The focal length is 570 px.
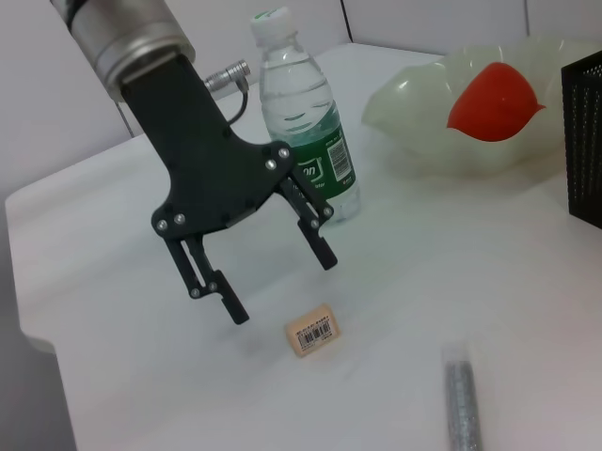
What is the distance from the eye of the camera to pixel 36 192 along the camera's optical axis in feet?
2.58

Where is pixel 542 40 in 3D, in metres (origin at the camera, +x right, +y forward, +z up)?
(0.228, 0.560, 0.181)

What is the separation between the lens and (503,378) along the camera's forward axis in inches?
12.40

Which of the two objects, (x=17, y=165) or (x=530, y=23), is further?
(x=17, y=165)

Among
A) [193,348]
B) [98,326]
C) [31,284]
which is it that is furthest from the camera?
[31,284]

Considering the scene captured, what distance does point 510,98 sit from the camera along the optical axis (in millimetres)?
477

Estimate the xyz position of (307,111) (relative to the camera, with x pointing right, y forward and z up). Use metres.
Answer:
(0.000, 0.446, 0.091)

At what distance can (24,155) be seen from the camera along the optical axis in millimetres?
814

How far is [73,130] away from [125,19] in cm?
60.1

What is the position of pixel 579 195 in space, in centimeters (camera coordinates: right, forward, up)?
(18.7, 39.6, 2.1)

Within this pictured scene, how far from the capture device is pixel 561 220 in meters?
0.41

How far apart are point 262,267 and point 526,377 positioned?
23.0cm

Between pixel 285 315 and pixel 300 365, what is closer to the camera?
pixel 300 365

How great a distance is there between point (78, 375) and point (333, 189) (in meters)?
0.24

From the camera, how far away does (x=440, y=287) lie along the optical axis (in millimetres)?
390

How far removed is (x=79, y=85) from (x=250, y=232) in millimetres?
447

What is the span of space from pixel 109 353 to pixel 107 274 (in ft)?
0.40

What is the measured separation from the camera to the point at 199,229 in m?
0.32

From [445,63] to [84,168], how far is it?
51.6 cm

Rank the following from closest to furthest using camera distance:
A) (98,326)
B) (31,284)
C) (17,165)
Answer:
1. (98,326)
2. (31,284)
3. (17,165)

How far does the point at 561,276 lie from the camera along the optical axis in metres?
0.37

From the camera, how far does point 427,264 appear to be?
41.6 centimetres
